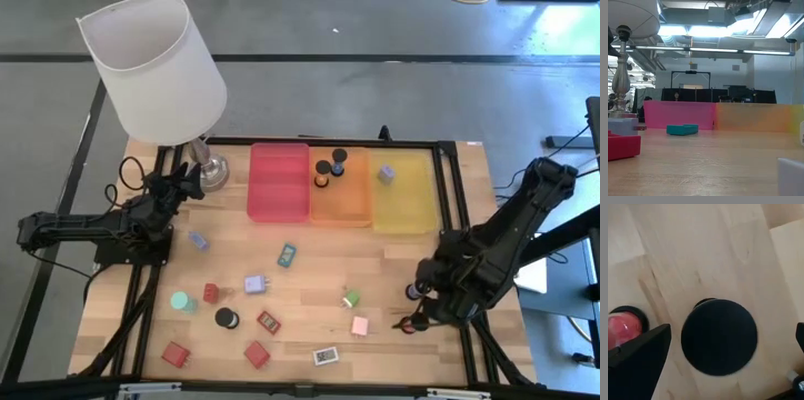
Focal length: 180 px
Query: Could you estimate how far the upright black cylinder at (719,337) is from the camera?
Result: 9.9 cm
Query: I want to know how far the red-topped cylinder at (622,326) is from the surface at (732,336).
Result: 10.9 cm
Query: Along the viewing direction, how far away is the surface at (773,279)?
Result: 20.3 cm
